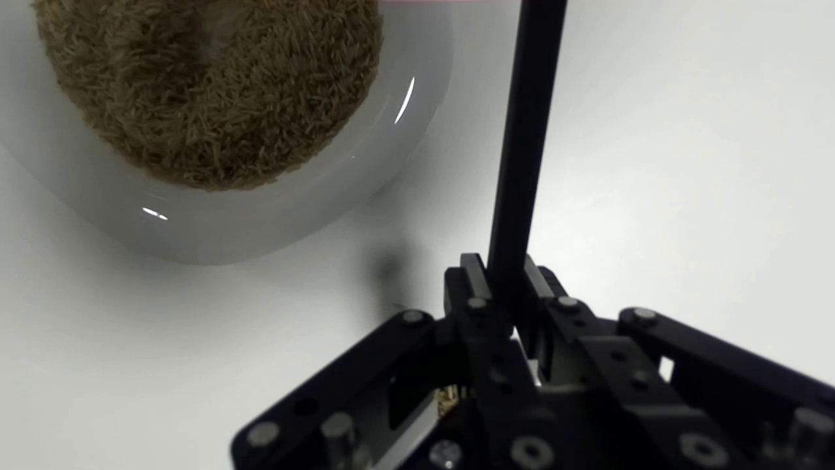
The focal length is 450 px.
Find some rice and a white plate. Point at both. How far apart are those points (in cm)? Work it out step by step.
Rice: at (218, 85), depth: about 22.5 cm
White plate: at (186, 226), depth: about 23.6 cm
Difference across the image: about 7.4 cm
Depth difference = 23.6 - 22.5 = 1.1 cm
Straight-line distance = sqrt(difference across the image^2 + depth difference^2) = sqrt(7.4^2 + 1.1^2) = 7.5 cm
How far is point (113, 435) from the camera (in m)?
0.280
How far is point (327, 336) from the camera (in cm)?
27.9
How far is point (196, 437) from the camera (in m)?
0.286
